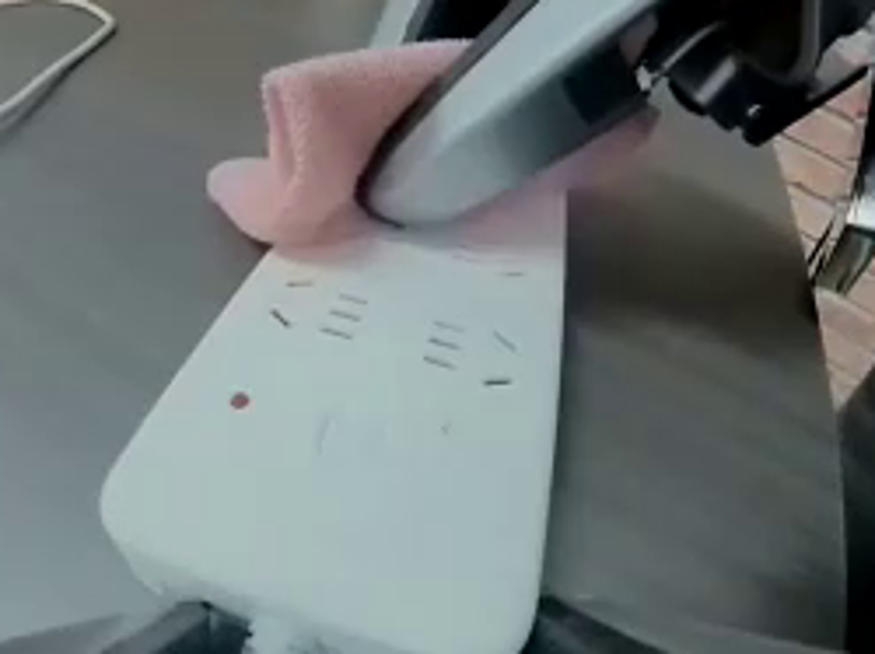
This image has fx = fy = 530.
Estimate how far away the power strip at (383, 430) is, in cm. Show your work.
Actual span ≈ 8.7 cm
Edge pixels: (151, 406), (555, 448)
Span in the image = √((555 - 151)² + (448 - 406)²) = 406 px
Depth = focal length · actual span / span in the image = 530 · 8.7 / 406 = 11.4 cm
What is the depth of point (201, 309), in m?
0.169
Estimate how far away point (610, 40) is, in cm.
10.0
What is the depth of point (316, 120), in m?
0.118
